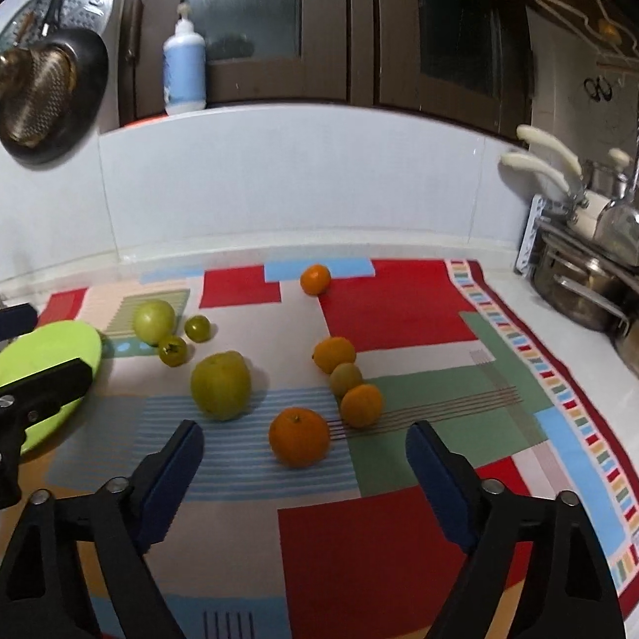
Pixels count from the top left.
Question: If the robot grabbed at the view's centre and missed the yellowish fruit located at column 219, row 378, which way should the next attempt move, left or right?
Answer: Left

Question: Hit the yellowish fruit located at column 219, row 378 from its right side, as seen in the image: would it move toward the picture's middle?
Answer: No

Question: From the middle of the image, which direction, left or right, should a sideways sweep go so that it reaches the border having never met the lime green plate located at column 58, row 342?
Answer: Right

